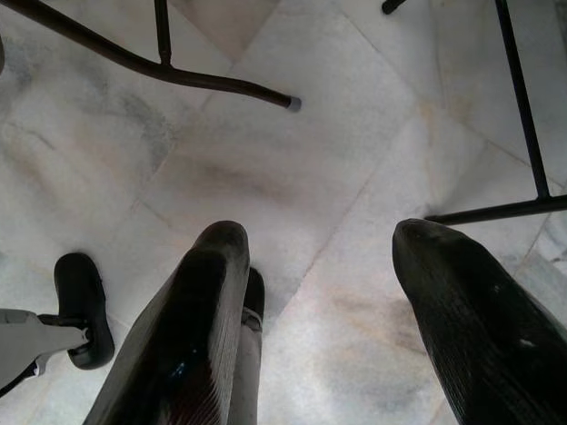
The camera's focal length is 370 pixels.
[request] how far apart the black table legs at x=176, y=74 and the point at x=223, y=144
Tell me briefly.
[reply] Best guess: 160 mm.
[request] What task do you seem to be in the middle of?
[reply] No clear task; the gripper is empty
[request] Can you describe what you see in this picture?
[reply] Two dark gripper fingers point down over a pale marble-tiled floor, with dark metal furniture legs near the top and part of a person's leg and dark footwear at the lower left.
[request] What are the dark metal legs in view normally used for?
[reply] They hold up a piece of furniture, such as a table or chair.
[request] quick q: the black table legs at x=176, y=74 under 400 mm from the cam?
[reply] No
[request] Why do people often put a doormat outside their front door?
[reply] So that people can wipe dirt and water off their shoes before coming inside.
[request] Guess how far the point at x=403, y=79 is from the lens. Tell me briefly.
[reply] Its depth is about 674 mm.
